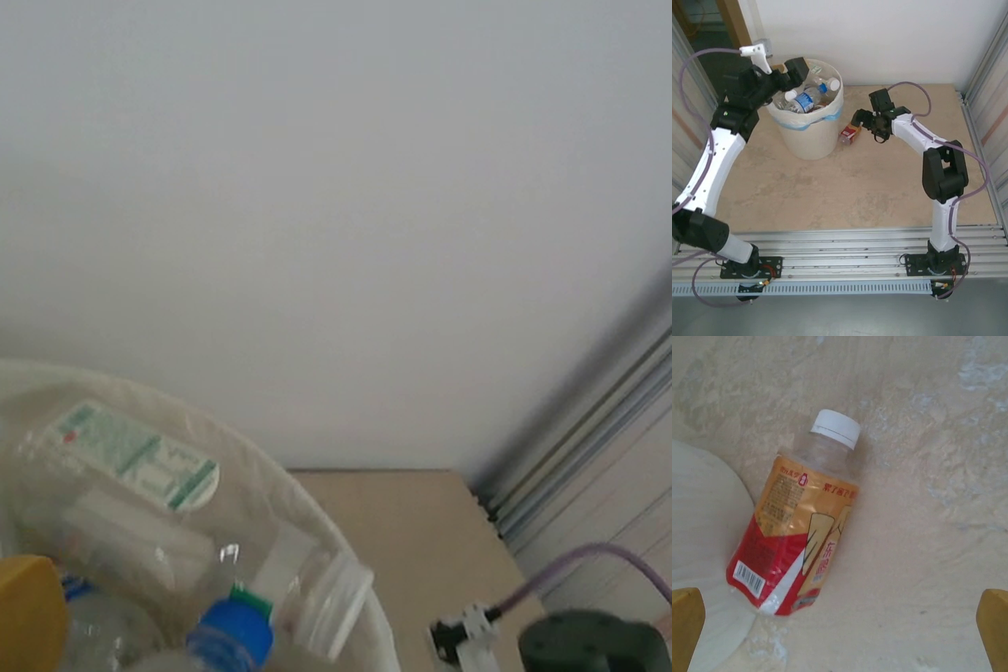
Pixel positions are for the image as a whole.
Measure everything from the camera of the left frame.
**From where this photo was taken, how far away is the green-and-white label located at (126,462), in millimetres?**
approx. 260 millimetres

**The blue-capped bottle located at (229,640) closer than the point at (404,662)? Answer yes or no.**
yes

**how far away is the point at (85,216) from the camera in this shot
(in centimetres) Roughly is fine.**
approx. 46 centimetres

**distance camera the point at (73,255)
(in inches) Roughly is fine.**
approx. 19 inches

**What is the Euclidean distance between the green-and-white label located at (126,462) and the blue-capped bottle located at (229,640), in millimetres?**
approx. 83 millimetres

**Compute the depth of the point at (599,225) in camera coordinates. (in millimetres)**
approx. 687 millimetres

